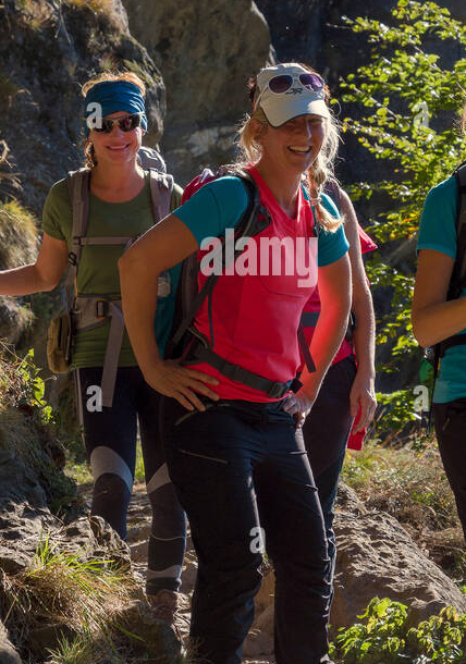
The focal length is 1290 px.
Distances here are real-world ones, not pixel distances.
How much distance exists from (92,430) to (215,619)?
1.09 metres

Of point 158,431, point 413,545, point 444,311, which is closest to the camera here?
point 444,311

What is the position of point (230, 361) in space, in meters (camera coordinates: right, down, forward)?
(-0.01, 0.10, 4.26)

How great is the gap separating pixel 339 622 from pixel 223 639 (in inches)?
106

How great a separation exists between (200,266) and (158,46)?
1317 cm

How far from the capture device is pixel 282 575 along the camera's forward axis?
15.8 feet

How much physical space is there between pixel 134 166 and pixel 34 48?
7.02m

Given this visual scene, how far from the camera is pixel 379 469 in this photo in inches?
395

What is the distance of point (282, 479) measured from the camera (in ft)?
14.7

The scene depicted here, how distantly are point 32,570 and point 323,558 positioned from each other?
115 centimetres

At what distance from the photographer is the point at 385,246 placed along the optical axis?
71.3 feet

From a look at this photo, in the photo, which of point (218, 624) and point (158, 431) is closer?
point (218, 624)

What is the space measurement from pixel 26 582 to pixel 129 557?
26.7 inches

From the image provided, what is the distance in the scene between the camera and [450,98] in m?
12.4

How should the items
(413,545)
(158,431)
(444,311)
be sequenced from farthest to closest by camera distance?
(413,545), (158,431), (444,311)

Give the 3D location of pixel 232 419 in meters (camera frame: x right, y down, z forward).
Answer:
(0.00, 0.29, 4.26)

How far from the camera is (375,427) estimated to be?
43.1 ft

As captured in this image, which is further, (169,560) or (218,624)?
(169,560)

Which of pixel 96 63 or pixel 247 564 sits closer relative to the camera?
pixel 247 564

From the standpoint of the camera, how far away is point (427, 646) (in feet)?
20.8

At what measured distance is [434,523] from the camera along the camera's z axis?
364 inches

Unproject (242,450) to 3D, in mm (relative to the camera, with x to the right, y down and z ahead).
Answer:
(31, 386, 4242)

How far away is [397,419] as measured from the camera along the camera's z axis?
1174 cm
